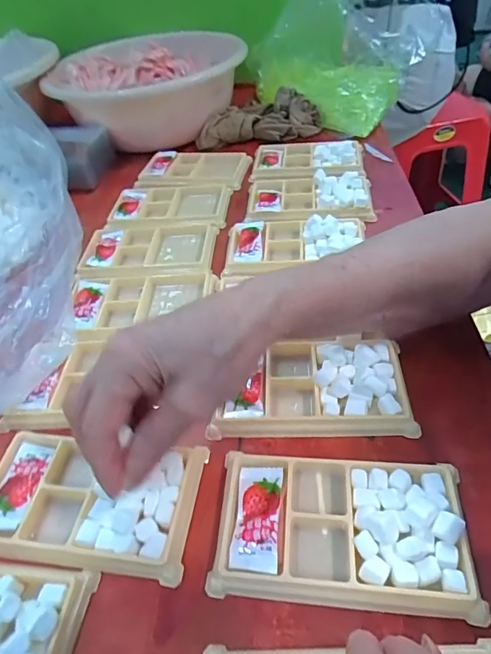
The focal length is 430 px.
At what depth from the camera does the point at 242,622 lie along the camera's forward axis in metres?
0.219

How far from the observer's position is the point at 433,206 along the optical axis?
1515 millimetres

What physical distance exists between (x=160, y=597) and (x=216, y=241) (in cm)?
33.3

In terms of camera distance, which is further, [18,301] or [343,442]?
[18,301]

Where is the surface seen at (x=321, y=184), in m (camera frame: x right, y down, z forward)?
(0.085, -0.158, 0.480)

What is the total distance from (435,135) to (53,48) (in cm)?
89.2

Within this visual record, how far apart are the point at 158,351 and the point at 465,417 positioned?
21.0 cm

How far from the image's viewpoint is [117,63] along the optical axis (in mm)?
634

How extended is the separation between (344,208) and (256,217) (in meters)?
0.093

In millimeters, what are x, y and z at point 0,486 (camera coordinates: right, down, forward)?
(-155, 101, 273)

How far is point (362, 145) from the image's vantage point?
0.564 metres

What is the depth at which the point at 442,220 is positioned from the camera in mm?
275

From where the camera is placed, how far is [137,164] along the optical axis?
60.5 centimetres

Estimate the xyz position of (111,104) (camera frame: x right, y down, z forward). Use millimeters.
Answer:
(-162, -269, 522)

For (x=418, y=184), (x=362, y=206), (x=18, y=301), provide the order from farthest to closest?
(x=418, y=184), (x=362, y=206), (x=18, y=301)

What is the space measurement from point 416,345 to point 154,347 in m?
0.216

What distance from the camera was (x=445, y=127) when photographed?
1.094 meters

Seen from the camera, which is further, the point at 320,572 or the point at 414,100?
the point at 414,100

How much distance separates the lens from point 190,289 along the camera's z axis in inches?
16.16

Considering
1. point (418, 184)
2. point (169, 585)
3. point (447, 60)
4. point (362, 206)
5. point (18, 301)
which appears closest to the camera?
point (169, 585)

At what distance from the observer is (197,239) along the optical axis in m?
0.460

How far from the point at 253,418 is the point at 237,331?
0.309 ft

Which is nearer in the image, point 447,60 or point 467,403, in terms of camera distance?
point 467,403
